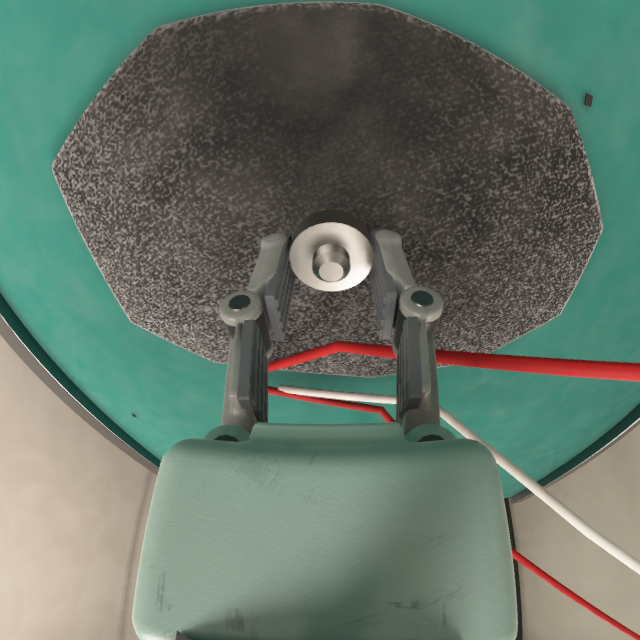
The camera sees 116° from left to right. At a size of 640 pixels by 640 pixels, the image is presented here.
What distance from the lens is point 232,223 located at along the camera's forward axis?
7.07 inches

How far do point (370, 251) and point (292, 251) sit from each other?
0.108 feet

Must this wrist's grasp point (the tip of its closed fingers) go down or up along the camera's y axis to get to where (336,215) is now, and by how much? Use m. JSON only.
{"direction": "up", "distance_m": 0.022}

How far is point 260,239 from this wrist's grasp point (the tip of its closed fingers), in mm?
73

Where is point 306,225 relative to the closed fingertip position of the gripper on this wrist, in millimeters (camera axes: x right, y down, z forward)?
(-11, -18, -9)

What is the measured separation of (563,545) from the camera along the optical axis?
67.7 centimetres

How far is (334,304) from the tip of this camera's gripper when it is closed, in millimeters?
91

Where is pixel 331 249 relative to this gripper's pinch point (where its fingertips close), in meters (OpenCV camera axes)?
(0.000, -0.008, -0.010)

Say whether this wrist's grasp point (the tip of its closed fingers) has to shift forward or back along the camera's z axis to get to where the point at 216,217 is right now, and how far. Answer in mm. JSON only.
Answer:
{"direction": "forward", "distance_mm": 42}

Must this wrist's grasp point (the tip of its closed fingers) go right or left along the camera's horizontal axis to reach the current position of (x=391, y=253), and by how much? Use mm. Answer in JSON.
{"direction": "right", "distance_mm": 23}

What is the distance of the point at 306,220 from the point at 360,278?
0.116ft

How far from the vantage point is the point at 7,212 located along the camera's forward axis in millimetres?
171

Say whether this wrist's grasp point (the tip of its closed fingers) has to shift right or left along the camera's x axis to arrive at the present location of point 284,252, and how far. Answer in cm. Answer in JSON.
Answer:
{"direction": "left", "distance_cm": 2.0}

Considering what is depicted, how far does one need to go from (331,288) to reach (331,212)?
36mm

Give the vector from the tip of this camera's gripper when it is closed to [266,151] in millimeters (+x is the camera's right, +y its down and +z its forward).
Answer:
(-33, -67, 13)

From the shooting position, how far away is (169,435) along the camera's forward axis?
470 mm

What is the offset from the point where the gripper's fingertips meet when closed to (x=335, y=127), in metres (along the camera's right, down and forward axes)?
(0.003, -0.076, 0.003)

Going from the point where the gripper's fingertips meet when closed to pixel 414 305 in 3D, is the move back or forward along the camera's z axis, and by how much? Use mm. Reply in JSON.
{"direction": "back", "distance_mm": 36}

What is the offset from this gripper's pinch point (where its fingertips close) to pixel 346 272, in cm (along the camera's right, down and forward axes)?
(0.6, 0.1, -0.6)

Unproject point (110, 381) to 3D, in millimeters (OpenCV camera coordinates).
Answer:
(-282, 83, 355)
